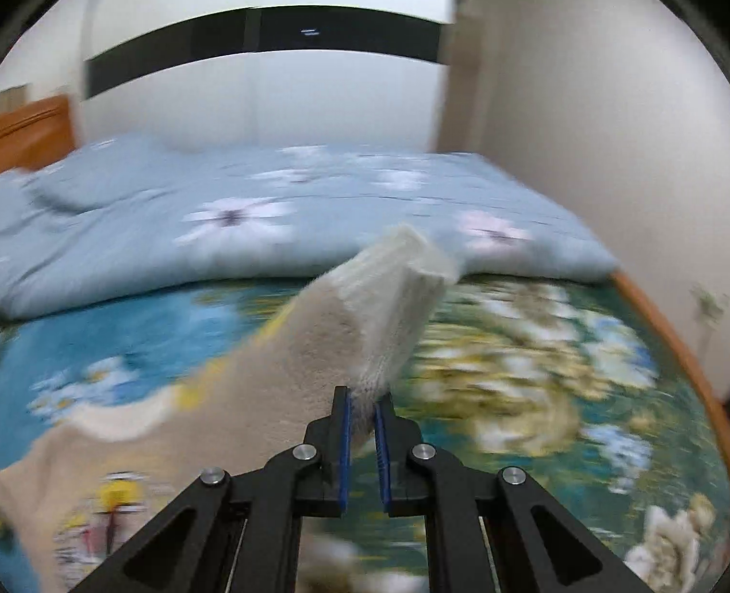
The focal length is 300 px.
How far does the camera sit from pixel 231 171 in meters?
0.695

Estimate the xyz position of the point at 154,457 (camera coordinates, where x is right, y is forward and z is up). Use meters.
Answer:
(-0.186, 0.180, -0.138)

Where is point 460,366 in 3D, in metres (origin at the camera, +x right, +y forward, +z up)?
(0.115, 0.336, -0.083)

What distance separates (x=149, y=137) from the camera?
961 mm

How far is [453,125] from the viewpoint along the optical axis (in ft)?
9.165

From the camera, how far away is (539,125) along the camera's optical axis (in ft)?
6.016

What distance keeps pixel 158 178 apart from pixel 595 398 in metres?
1.194

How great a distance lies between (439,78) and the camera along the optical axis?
51.17 inches

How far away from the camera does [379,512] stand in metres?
0.201

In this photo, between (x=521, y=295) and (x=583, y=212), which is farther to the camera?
(x=583, y=212)

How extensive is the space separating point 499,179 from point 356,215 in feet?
2.194

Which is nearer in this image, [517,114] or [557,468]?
[557,468]

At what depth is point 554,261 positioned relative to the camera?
19.23 inches

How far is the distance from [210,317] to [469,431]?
357 mm

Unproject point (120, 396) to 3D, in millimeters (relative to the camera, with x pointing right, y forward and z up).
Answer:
(-297, 250, -115)

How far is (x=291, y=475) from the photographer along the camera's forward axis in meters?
0.063

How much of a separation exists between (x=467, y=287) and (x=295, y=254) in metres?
0.276

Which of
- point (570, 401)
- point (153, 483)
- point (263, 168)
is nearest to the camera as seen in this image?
point (153, 483)

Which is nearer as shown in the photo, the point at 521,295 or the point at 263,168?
the point at 521,295

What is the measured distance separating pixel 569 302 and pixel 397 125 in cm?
140.6

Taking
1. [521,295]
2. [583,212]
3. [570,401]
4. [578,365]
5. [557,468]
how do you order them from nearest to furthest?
[557,468] < [570,401] < [578,365] < [521,295] < [583,212]

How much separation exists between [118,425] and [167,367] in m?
0.102

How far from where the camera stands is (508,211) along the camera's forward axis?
54.7 centimetres
